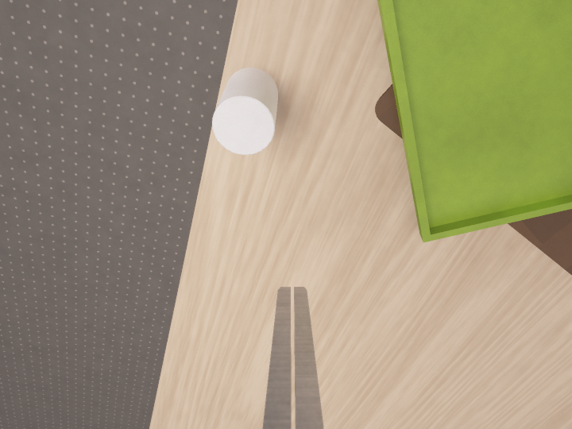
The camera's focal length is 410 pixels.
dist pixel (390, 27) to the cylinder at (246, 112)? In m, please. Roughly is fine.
0.09 meters
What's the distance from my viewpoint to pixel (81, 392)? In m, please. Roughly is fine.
2.07 meters
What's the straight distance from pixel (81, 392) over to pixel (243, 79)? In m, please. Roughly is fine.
2.33 meters
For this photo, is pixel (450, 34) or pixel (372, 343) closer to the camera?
Pixel (450, 34)
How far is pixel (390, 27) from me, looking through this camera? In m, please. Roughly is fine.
0.21 meters
